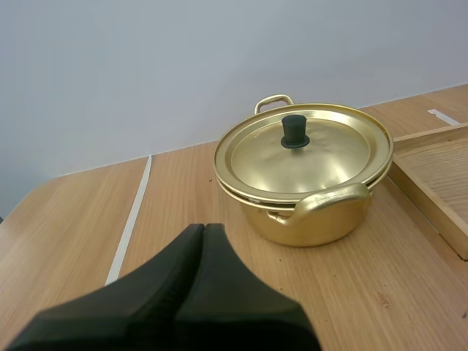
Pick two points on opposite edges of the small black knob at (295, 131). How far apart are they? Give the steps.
Real span ≈ 3.1 cm
Edge pixels: (295, 115), (295, 148)
Span in the image = 148 - 115 = 33 px
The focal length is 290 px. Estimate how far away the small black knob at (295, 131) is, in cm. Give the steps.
Distance = focal length * real span / span in the image = 290 * 3.1 / 33 = 27.2 cm
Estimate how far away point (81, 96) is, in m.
0.437
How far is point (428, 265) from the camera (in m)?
0.235
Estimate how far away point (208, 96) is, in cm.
45.4
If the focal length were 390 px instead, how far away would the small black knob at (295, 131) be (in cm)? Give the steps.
Distance = focal length * real span / span in the image = 390 * 3.1 / 33 = 36.6 cm
